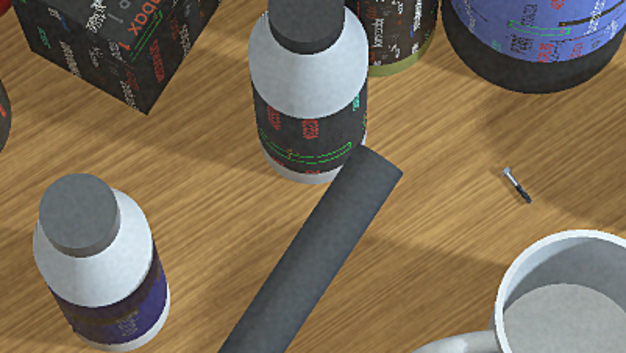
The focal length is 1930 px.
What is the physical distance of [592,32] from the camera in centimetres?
82.7

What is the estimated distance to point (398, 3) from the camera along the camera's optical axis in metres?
0.815

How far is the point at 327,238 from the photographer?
74.5 centimetres

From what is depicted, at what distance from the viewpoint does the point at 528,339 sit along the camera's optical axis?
84.8cm

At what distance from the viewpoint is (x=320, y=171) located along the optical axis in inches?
33.82

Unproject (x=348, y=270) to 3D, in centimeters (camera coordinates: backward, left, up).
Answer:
(-86.3, -1.6, -4.2)

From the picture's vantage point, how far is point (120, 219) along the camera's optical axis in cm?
74.5

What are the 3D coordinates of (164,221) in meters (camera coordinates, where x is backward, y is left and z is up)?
(-0.872, 0.067, -0.020)

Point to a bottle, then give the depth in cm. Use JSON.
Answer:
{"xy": [100, 263], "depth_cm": 74.9}

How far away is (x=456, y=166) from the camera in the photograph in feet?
2.880

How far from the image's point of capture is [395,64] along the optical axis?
88.2cm
